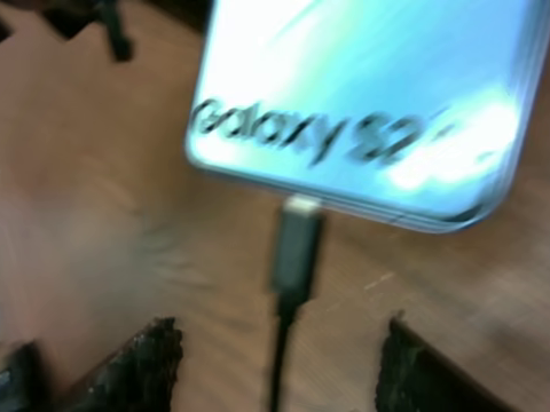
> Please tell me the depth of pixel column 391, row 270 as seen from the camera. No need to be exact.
21 centimeters.
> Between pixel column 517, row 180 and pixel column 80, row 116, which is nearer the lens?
Pixel column 517, row 180.
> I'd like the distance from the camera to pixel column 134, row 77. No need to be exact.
46 centimeters.
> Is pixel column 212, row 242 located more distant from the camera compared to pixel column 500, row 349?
Yes.
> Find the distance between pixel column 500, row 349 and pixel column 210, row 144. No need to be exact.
16 centimeters.
